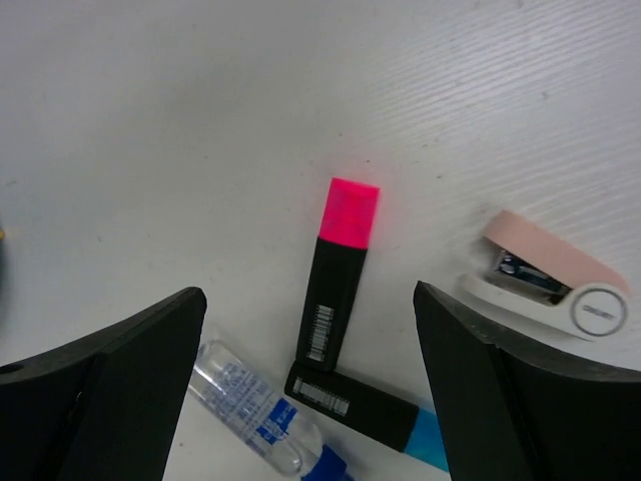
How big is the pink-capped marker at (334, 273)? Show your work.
Physical size: about 10.3 cm
Endpoints: (313, 366), (356, 182)
Size in the image = sqrt((356 - 313)^2 + (366 - 182)^2) = 189 px
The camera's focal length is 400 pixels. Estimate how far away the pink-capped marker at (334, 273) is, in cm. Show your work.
Distance = focal length * physical size / size in the image = 400 * 10.3 / 189 = 21.8 cm
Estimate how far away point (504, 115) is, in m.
0.19
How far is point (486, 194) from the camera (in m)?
0.20
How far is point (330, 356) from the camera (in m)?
0.22
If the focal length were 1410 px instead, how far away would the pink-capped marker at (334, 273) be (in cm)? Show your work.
Distance = focal length * physical size / size in the image = 1410 * 10.3 / 189 = 76.8 cm
